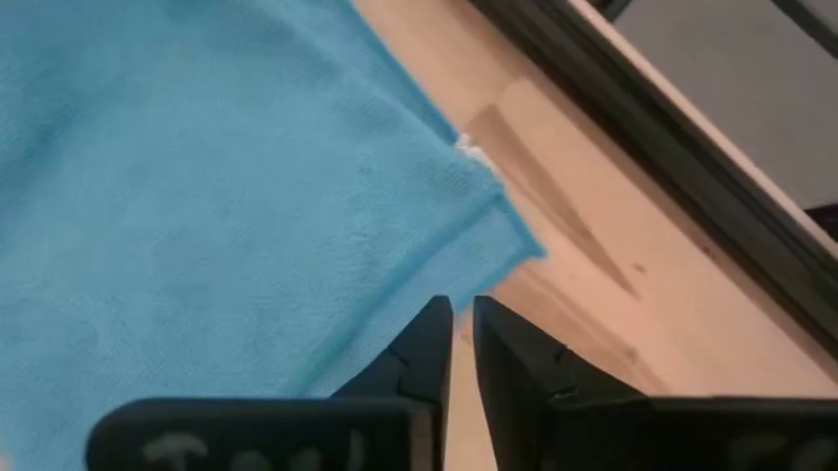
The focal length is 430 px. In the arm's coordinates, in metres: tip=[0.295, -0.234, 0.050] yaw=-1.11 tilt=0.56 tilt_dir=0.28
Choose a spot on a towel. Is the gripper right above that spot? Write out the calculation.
Towel: pixel (249, 204)
Going straight down, the gripper lands at: (428, 313)
Offset right in the image ≈ -0.073 m
Offset up in the image ≈ 0.043 m
Image right, in the arm's axes = (cos(yaw), sin(yaw)) = (cos(-1.11), sin(-1.11)) = (0.445, -0.896)
Image up, in the arm's axes = (-sin(yaw), cos(yaw)) = (0.896, 0.445)
Move = offset right * image right + offset up * image up = -0.073 * (0.445, -0.896) + 0.043 * (0.896, 0.445) = (0.006, 0.085) m
New position = tip + move = (0.295, -0.234) + (0.006, 0.085) = (0.301, -0.149) m
Distance to move = sqrt(0.006^2 + 0.085^2) = 0.085 m
Lined up (within 0.02 m)? 0.085 >= 0.02, so no
